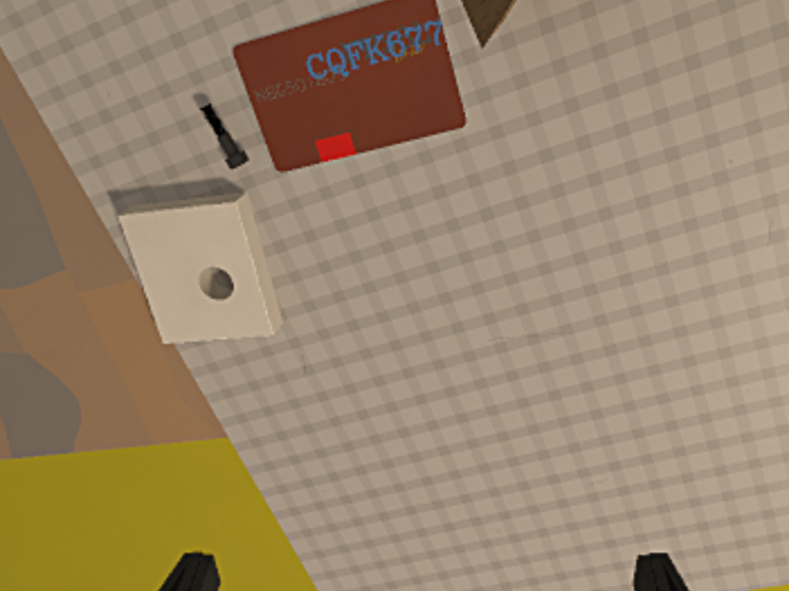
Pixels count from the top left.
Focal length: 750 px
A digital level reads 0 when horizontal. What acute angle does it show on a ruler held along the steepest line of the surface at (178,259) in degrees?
0
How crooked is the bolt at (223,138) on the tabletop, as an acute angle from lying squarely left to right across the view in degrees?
62
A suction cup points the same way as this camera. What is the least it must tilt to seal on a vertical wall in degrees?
63
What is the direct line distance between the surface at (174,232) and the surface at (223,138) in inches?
2
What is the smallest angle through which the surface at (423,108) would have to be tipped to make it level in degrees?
0
